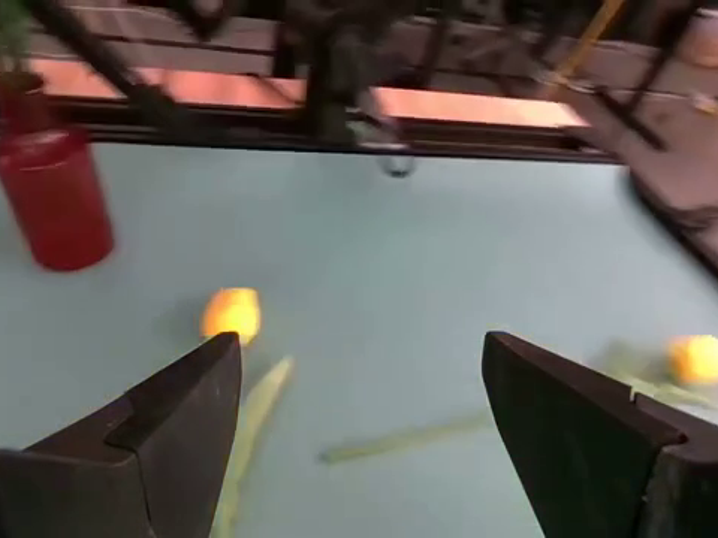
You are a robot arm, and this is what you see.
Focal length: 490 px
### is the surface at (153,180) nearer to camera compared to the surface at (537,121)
yes

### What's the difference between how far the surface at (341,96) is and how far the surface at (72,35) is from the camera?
around 11.8 cm

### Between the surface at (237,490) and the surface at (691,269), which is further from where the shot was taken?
the surface at (691,269)

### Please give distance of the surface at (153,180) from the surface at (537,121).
around 51.3 cm

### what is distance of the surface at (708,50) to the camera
around 402.8 cm

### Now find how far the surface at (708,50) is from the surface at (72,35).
around 498.4 cm

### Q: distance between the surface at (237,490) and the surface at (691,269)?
around 48.9 cm

